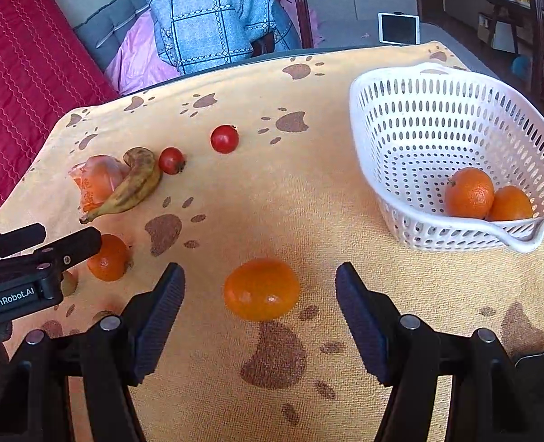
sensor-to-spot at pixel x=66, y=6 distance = 842 mm
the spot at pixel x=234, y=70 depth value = 414 mm
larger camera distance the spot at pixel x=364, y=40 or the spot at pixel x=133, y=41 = the spot at pixel x=364, y=40
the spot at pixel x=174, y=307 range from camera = 103 mm
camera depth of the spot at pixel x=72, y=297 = 208 mm
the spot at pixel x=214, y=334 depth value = 171 mm
